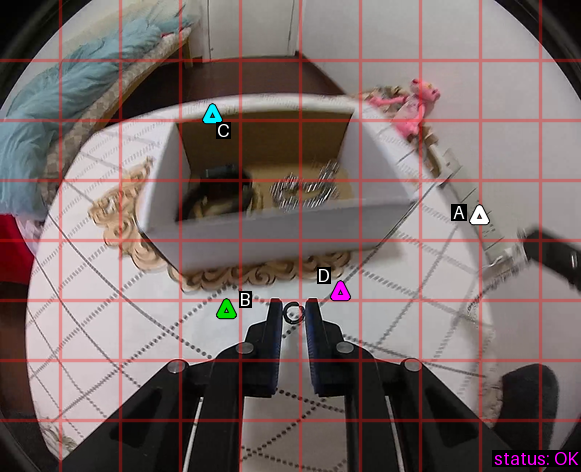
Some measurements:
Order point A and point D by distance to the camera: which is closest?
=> Point D
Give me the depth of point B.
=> Around 16.0 centimeters
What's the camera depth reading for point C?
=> Around 16.3 centimeters
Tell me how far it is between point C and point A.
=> Around 73.5 centimeters
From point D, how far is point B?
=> Around 9.2 centimeters
